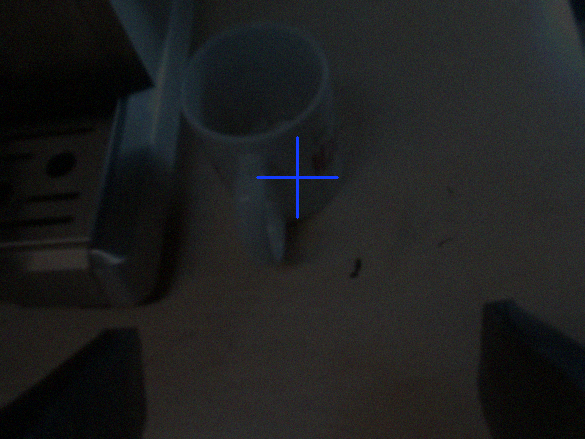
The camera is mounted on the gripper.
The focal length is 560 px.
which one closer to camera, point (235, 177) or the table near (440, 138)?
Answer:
point (235, 177)
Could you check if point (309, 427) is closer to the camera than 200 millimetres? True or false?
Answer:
false
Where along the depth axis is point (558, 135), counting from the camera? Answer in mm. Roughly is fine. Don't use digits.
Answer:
three hundred sixty-four millimetres
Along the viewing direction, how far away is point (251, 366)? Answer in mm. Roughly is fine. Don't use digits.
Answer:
three hundred twenty-two millimetres
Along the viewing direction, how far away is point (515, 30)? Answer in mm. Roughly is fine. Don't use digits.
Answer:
four hundred eleven millimetres
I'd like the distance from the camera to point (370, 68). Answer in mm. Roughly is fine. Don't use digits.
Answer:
four hundred fourteen millimetres
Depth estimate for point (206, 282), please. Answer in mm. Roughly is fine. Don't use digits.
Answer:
three hundred fifty-two millimetres
